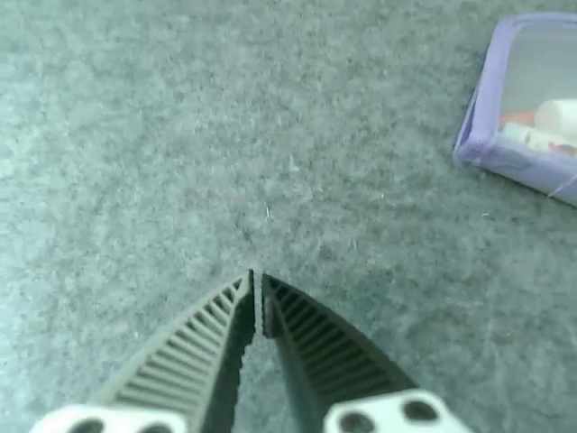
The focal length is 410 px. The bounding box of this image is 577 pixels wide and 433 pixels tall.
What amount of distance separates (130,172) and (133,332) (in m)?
0.08

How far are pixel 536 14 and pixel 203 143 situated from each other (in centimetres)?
22.1

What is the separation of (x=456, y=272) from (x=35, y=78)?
0.25 m

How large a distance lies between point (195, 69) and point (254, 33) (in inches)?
1.76

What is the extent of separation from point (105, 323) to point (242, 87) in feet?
0.46

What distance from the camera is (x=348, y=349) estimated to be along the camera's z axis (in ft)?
0.31

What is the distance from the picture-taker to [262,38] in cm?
24.8

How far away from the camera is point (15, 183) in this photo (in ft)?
0.67

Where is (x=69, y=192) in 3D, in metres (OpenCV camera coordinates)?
(-0.106, -0.011, 0.200)

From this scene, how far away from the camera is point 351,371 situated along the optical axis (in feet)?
0.29

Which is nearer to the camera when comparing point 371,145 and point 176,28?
point 371,145

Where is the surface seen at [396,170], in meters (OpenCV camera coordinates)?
(0.054, -0.023, 0.204)

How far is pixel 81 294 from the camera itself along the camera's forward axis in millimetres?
178

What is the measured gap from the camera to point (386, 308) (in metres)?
0.17

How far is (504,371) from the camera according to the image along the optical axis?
16.1 centimetres

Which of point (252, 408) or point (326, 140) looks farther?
point (326, 140)

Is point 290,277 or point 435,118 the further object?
point 435,118

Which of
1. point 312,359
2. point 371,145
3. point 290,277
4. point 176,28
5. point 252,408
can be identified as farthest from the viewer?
point 176,28

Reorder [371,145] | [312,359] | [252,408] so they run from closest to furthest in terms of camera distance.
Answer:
1. [312,359]
2. [252,408]
3. [371,145]

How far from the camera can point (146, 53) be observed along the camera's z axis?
243 mm

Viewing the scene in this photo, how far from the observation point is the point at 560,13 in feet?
0.82

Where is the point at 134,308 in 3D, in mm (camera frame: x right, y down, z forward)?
(-65, 40, 174)

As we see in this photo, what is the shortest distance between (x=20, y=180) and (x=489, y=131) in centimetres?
22.5
